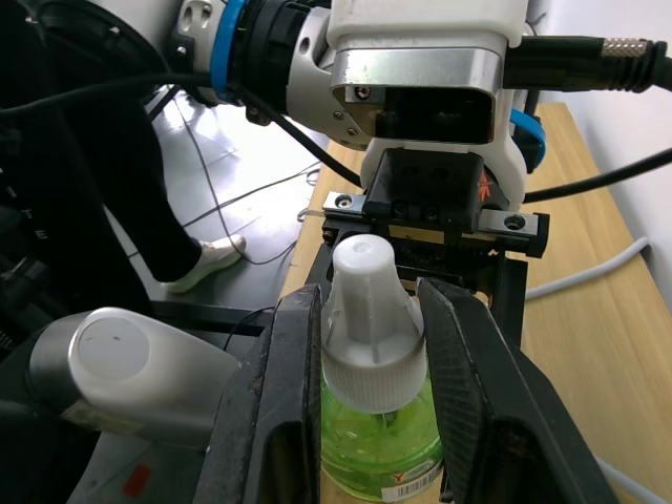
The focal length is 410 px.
the point at (378, 431) depth (from camera) (millimetres): 117
less depth (the point at (150, 398) vs the point at (288, 377)): point at (288, 377)
the point at (385, 146) depth (from camera) (millimetres): 142
measured depth of the point at (486, 343) (millimetres): 69
the point at (393, 443) z distance from camera (millimetres): 117
the point at (393, 443) to the point at (288, 377) dist (millimetres): 67
camera-to-point at (54, 431) distance (millimetres): 314
